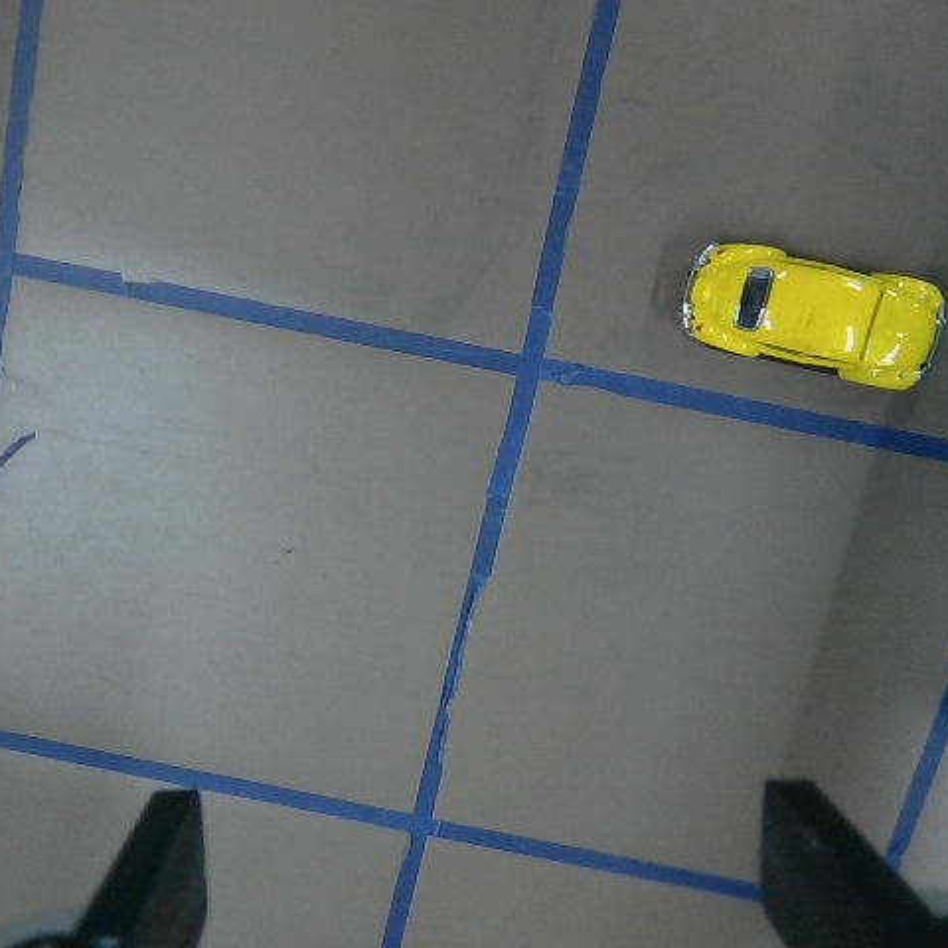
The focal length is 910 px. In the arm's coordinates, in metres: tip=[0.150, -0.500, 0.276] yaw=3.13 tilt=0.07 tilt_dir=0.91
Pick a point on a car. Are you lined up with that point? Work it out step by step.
Car: pixel (864, 326)
Going straight down, the gripper lands at: (461, 508)
Offset right in the image ≈ 0.168 m
Offset up in the image ≈ 0.084 m
Image right, in the arm's axes = (cos(yaw), sin(yaw)) = (cos(3.13), sin(3.13)) = (-1.000, 0.012)
Image up, in the arm's axes = (-sin(yaw), cos(yaw)) = (-0.012, -1.000)
Move = offset right × image right + offset up × image up = 0.168 × (-1.000, 0.012) + 0.084 × (-0.012, -1.000) = (-0.169, -0.082) m
New position = tip + move = (0.150, -0.500) + (-0.169, -0.082) = (-0.019, -0.582) m
Distance to move = √((-0.169)² + (-0.082)²) = 0.188 m
Lined up (within 0.02 m)? 0.188 ≥ 0.02, so no
